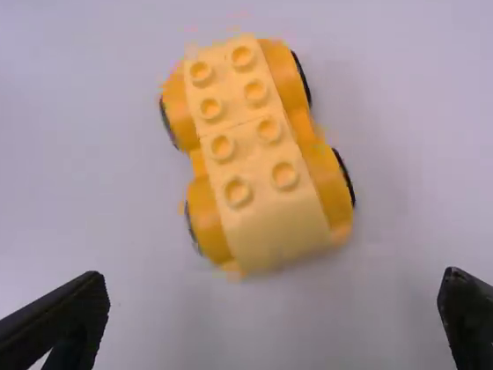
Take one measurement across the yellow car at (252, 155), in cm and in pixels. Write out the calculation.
True size ≈ 8.6 cm
Opposite edges: (213, 45), (290, 262)
Size in the image = √((290 - 213)² + (262 - 45)²) = 230 px
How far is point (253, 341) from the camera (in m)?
0.132
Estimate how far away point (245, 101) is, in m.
0.123
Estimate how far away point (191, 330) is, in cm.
13.7
